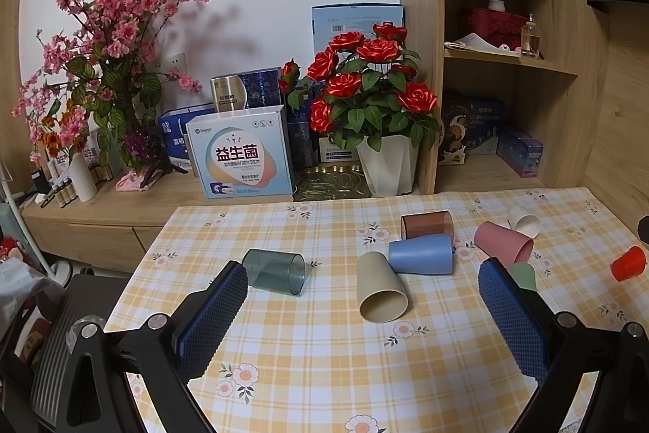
In this image, the depth of the brown translucent cup at 429,223 is roughly 51 centimeters.
The blue cup at 427,254 has a depth from the camera of 45 centimeters.
Tip to tip, the blue cup at 427,254 measures about 10 centimeters.
